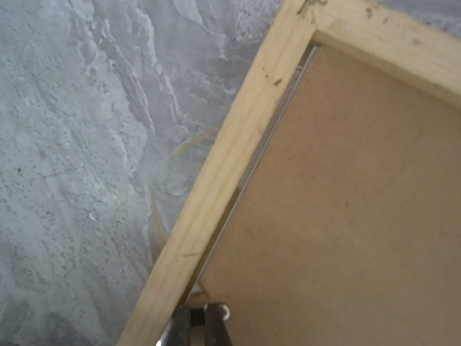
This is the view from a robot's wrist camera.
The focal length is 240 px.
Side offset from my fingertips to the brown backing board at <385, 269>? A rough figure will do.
7 cm right
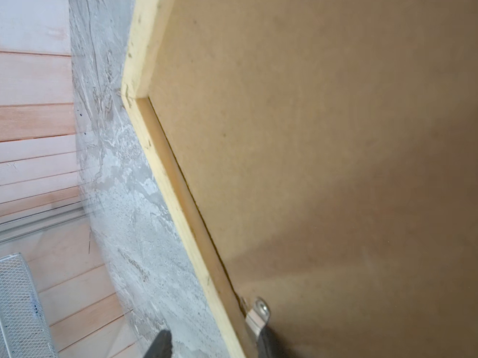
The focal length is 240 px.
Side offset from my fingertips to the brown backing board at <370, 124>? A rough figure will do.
3 cm right
